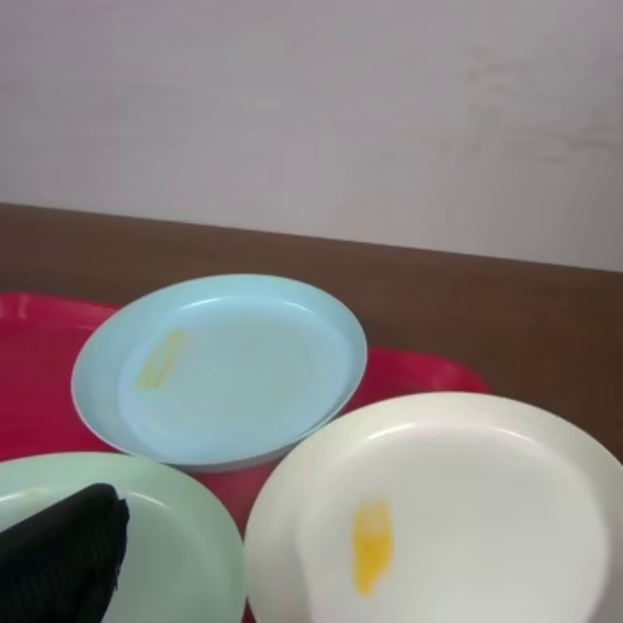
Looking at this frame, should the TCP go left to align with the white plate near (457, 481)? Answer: No
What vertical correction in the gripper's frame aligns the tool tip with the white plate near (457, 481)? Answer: Down by 138 mm
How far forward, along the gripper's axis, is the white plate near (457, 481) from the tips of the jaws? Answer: Roughly 164 mm
